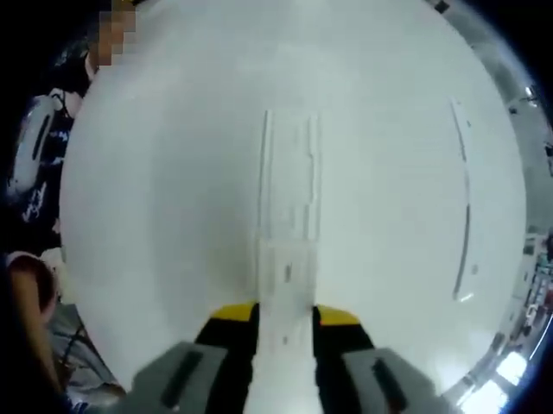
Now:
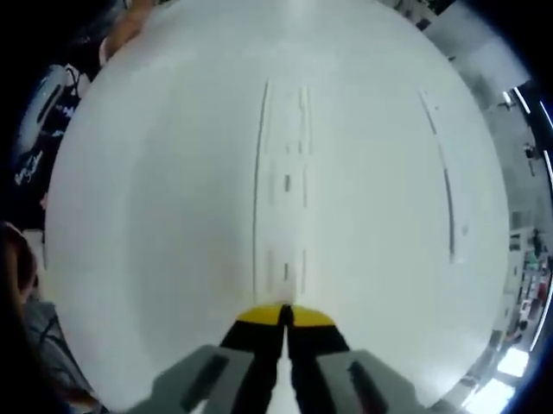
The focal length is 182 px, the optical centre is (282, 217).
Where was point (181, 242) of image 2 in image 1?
[194, 294]
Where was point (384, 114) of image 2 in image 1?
[411, 138]
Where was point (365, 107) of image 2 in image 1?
[390, 131]
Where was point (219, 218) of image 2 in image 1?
[226, 277]
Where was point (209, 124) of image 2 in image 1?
[204, 172]
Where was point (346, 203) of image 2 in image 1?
[353, 259]
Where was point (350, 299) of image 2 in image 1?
hidden
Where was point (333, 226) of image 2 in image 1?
[337, 282]
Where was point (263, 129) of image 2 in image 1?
[266, 178]
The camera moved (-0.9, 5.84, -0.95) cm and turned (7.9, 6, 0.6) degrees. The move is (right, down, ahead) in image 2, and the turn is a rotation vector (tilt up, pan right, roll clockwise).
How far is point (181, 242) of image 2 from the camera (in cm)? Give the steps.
Same point in image 1: (194, 294)
Lens distortion: too large to triangulate
Depth: about 11.2 cm
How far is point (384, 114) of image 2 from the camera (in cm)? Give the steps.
Same point in image 1: (411, 138)
Lens distortion: too large to triangulate
Depth: about 15.2 cm
